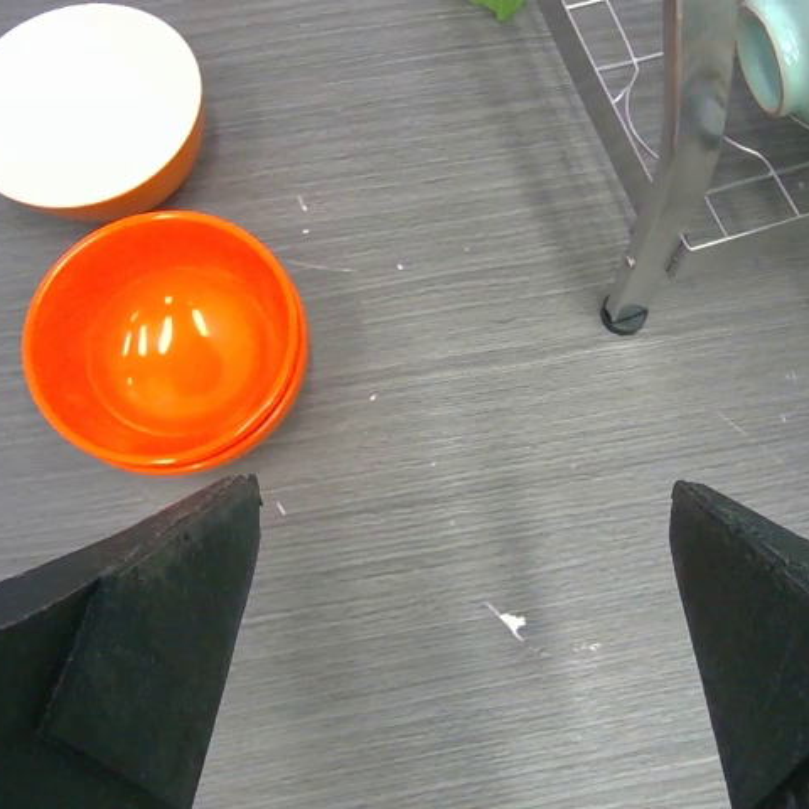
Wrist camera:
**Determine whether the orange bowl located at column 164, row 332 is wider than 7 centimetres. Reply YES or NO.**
YES

